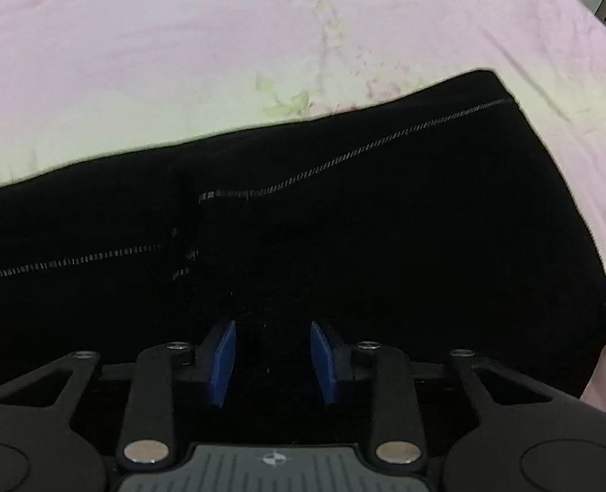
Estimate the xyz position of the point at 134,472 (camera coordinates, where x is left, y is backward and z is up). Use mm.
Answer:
(26, -56, -36)

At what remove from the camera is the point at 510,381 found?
0.08 metres

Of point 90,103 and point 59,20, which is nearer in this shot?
point 90,103

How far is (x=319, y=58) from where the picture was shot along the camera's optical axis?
33.9 centimetres

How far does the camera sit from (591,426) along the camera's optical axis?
6.0 cm

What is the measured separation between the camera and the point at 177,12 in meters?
0.34

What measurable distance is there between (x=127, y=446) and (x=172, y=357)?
0.119ft

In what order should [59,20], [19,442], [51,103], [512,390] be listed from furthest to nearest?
[59,20], [51,103], [512,390], [19,442]

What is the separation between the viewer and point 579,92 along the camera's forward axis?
1.359ft

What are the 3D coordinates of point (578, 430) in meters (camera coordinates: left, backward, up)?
(-0.051, -0.060, -0.034)

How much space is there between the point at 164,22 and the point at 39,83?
0.13m

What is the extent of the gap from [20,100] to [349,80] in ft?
0.89

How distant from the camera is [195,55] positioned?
1.039 feet

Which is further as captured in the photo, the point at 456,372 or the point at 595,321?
the point at 595,321

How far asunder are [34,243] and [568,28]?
2.303ft

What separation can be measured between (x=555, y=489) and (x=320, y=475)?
1.46 inches

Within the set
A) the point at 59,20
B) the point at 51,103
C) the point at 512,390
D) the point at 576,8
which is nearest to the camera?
the point at 512,390

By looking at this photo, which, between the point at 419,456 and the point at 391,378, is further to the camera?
the point at 391,378

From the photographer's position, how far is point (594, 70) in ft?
1.50

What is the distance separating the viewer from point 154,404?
0.243 feet

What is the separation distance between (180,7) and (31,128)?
19.1 centimetres

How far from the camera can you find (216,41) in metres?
0.33

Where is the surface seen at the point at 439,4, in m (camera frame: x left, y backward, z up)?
(-0.171, -0.437, 0.288)
